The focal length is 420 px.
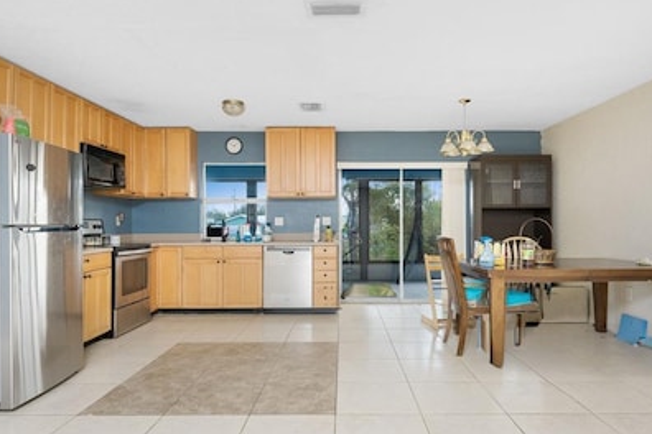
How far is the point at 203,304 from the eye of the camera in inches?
215

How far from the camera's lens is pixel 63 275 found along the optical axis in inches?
123

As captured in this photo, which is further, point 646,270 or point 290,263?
point 290,263

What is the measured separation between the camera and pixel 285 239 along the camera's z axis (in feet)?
19.8

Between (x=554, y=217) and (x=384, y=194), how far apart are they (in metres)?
2.31

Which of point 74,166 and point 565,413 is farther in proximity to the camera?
point 74,166

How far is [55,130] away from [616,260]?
5.48 m

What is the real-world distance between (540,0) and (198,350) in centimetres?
379

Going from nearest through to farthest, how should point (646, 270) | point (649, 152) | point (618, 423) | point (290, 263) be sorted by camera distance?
point (618, 423)
point (646, 270)
point (649, 152)
point (290, 263)

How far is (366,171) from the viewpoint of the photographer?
6141mm

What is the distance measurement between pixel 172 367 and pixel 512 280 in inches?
112

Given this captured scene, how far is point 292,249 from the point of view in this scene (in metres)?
5.45

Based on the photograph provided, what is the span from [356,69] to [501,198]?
120 inches

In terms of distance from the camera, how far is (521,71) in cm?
366

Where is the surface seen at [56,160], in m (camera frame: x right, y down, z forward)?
(-1.90, -0.40, 3.09)

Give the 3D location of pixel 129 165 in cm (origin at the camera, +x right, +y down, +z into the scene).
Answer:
(-246, -65, 545)

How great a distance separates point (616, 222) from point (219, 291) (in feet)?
15.2

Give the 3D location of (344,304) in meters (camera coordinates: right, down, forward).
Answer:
(0.28, 1.22, 5.85)

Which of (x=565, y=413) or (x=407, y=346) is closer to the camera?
(x=565, y=413)

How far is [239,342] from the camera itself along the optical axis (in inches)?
165

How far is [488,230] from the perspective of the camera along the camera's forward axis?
577 cm

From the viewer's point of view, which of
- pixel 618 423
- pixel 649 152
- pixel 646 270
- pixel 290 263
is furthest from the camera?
pixel 290 263

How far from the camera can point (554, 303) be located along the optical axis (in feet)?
15.5
